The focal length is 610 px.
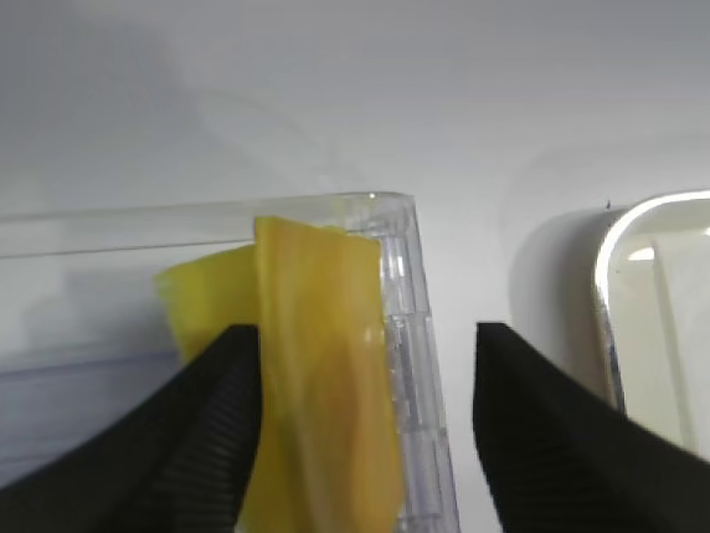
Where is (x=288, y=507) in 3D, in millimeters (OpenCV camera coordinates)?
(-13, 48, 126)

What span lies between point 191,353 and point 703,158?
0.635 ft

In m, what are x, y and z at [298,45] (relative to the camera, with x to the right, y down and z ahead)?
(-0.021, -0.081, 0.219)

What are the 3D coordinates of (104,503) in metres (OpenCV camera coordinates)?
(-0.025, 0.024, 0.063)

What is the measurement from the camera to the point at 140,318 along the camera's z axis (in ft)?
0.695

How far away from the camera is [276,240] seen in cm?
13.1

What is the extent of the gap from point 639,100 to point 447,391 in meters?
0.128

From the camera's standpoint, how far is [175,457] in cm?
7.4

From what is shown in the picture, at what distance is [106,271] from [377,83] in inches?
4.59

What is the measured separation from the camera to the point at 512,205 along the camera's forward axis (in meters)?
0.217

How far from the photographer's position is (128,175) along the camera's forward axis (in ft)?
0.704

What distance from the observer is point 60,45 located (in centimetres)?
21.7

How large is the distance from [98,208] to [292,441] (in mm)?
129

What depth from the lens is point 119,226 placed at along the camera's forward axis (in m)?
0.213

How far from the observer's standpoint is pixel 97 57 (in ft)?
0.712

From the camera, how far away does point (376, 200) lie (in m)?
0.215

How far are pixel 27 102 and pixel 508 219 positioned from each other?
0.176 m
